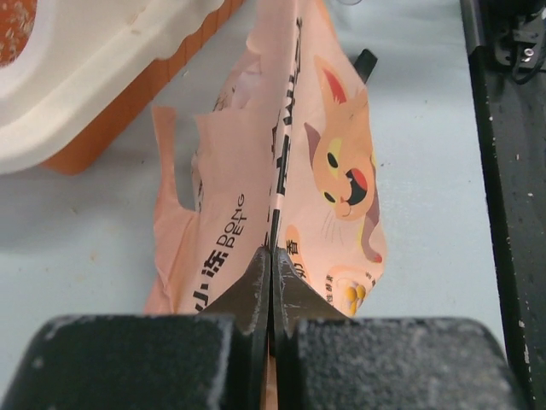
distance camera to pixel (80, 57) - 21.0 cm
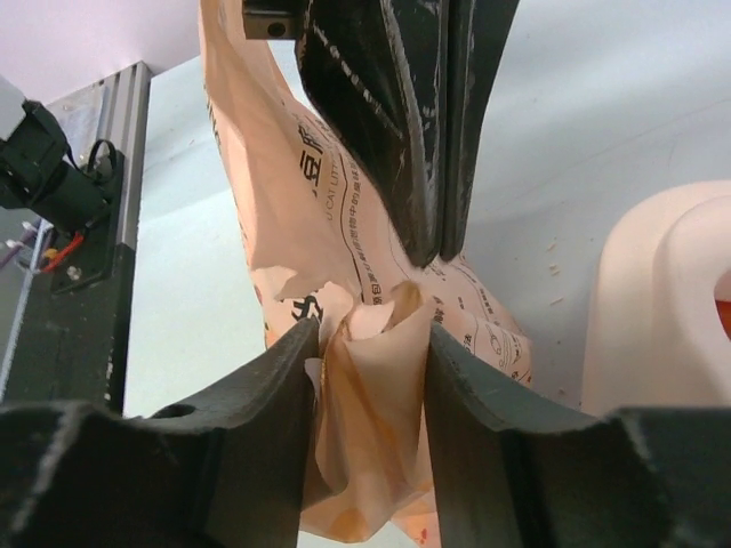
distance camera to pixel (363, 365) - 11.9 cm
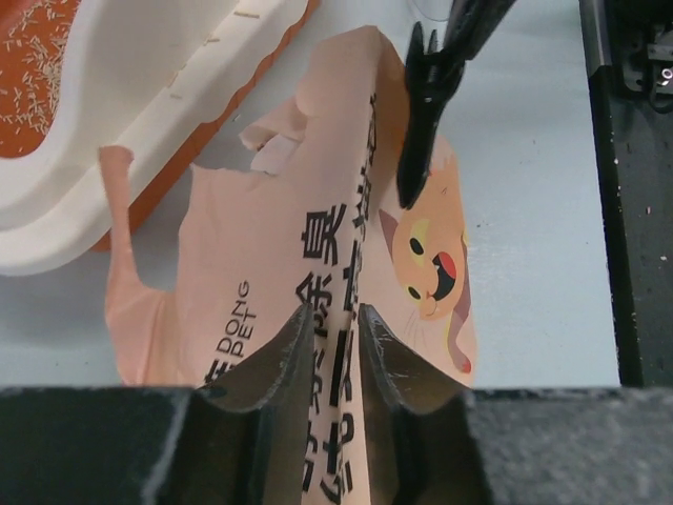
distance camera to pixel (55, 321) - 30.5 cm
